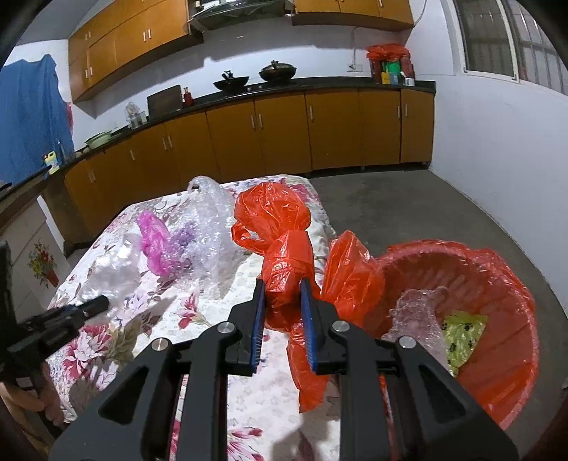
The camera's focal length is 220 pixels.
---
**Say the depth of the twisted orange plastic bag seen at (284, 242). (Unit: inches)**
approximately 5.0 inches

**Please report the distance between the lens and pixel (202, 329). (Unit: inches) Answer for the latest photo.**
approximately 8.3 inches

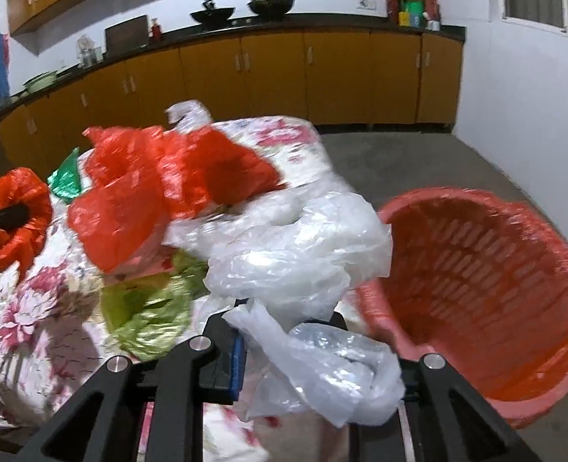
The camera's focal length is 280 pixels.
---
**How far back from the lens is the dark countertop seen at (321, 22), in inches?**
approximately 50.1 inches

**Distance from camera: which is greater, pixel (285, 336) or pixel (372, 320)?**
pixel (372, 320)

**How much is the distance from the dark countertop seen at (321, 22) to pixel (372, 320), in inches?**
approximately 66.7 inches

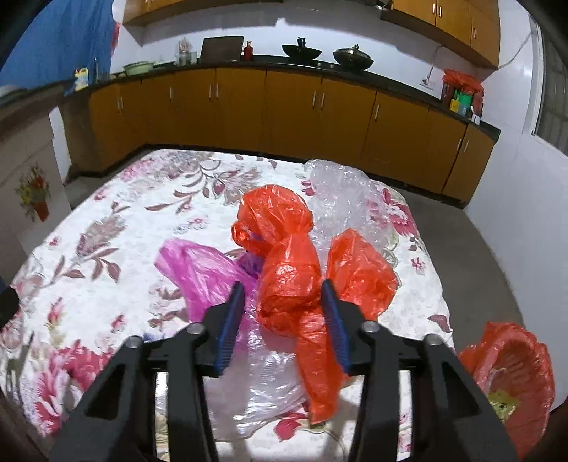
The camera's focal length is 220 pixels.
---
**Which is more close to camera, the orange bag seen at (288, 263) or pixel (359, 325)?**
pixel (359, 325)

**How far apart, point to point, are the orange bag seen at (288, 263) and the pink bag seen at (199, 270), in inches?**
approximately 2.5 inches

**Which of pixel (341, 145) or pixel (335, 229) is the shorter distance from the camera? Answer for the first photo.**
pixel (335, 229)

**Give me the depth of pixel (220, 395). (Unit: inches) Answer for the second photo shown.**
approximately 2.6 inches

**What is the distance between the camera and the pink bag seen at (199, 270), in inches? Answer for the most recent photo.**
approximately 5.4 inches

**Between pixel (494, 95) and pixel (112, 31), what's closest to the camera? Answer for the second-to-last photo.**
pixel (494, 95)

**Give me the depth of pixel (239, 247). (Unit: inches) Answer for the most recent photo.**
approximately 9.0 inches

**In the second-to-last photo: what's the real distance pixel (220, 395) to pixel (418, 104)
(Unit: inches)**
approximately 80.3 inches

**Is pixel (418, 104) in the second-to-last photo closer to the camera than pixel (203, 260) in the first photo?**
no

